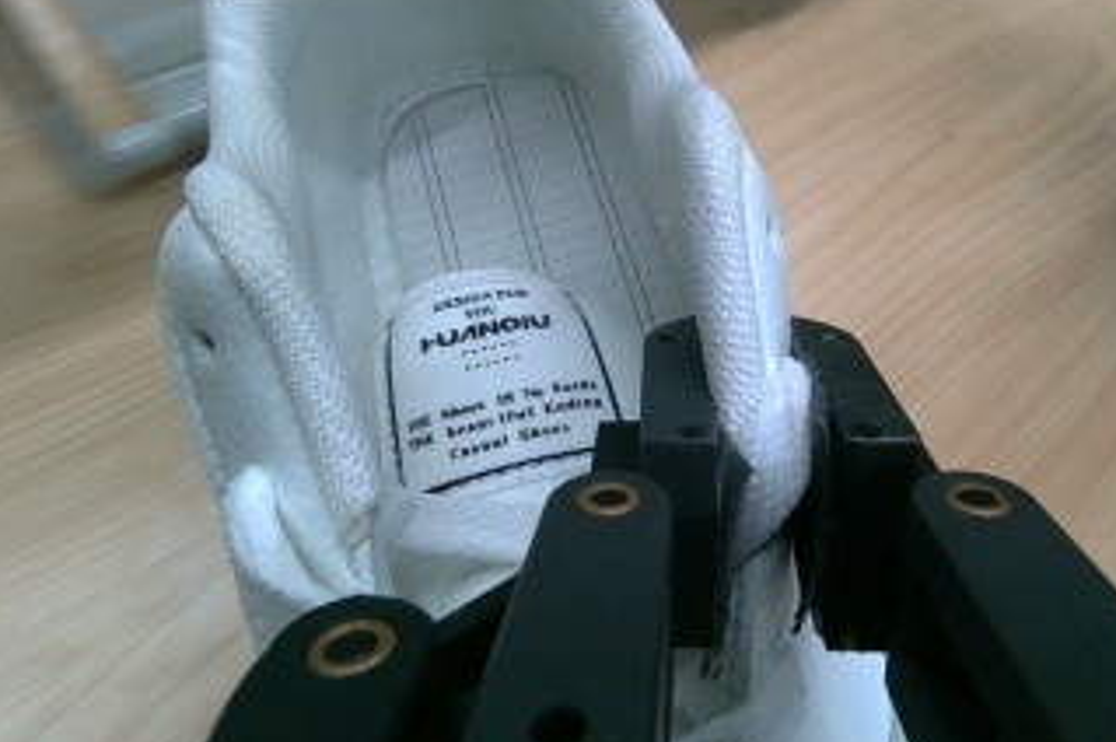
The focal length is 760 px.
Does a 0.01 m opening suffice to grasp the printed insole label across its width? Answer in JSON. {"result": false}
please estimate depth for the white sneaker at x=481, y=201
Give it in m. Answer in JSON. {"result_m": 0.160}
Taking depth into account, what's the distance between the white sneaker at x=481, y=201 and the printed insole label at x=495, y=386? Give it in m. Answer in JSON. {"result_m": 0.057}
Find the distance between the printed insole label and the camera. Give it in m. Answer in JSON. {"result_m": 0.119}
